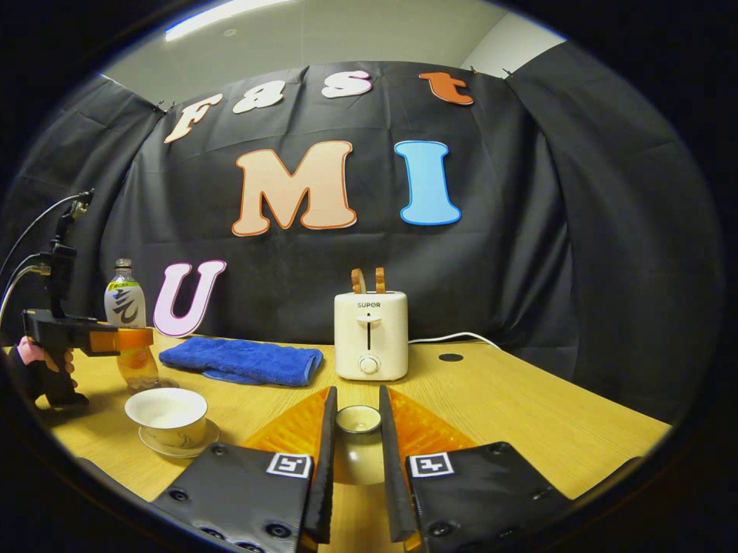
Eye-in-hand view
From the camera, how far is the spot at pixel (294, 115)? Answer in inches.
27.6 inches
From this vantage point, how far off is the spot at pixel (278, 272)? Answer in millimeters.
725 millimeters
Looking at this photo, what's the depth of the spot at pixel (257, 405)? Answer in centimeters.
29.8 centimeters
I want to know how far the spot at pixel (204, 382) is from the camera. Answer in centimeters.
34.3 centimeters
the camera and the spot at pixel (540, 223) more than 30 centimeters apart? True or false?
true
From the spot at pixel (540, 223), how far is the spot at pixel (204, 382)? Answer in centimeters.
97.2 centimeters
